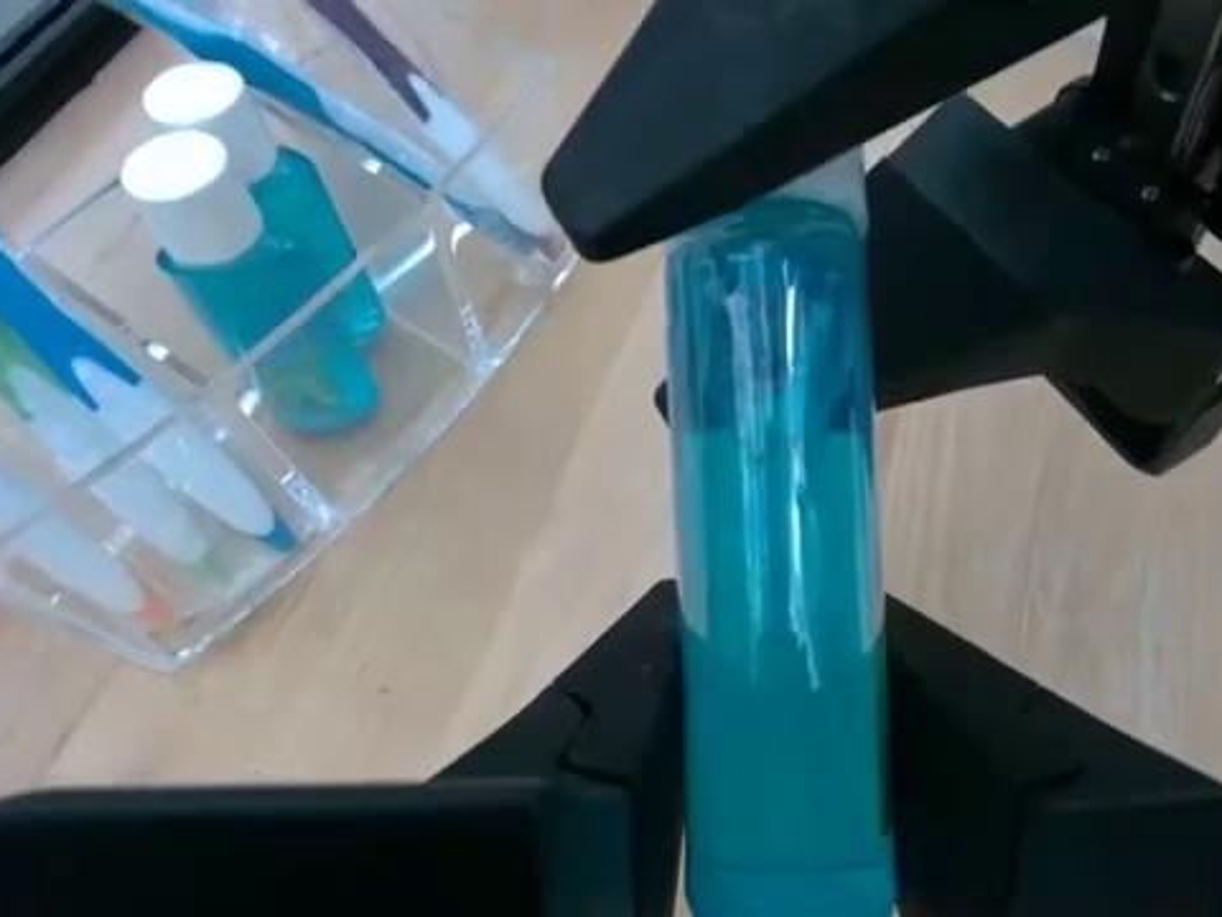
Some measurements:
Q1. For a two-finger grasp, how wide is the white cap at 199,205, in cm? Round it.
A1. 2 cm

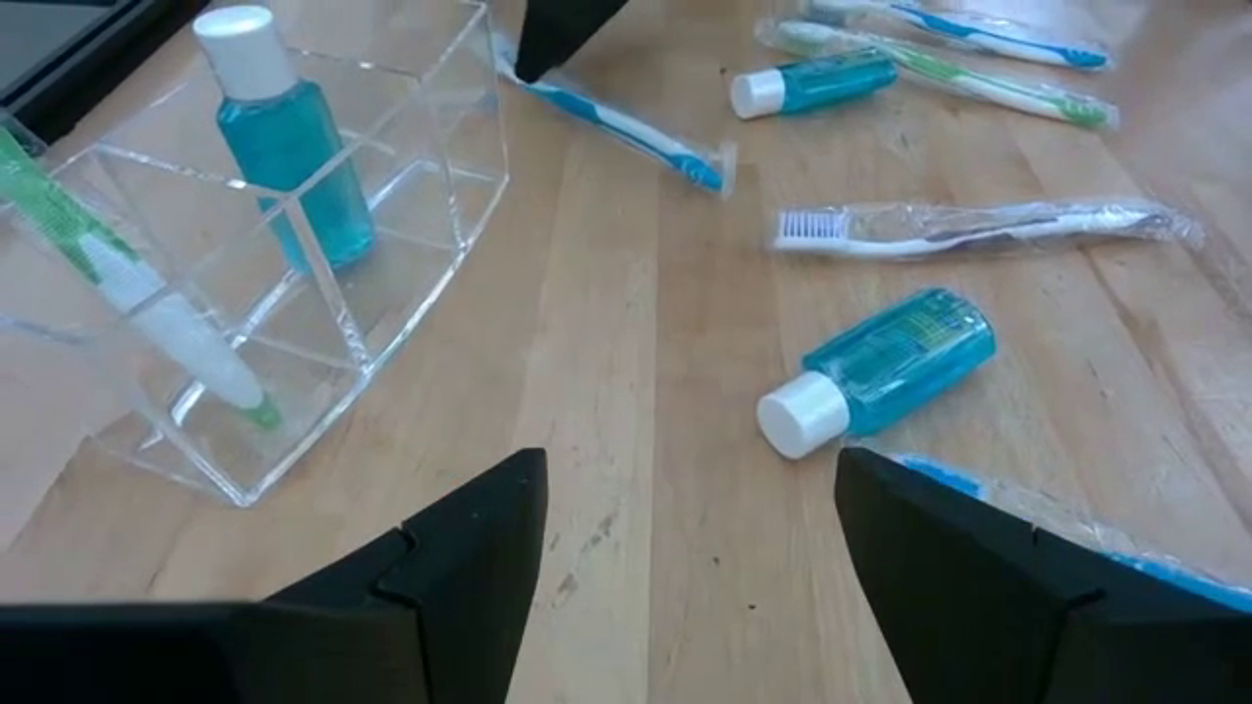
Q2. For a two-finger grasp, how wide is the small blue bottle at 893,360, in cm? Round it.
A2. 3 cm

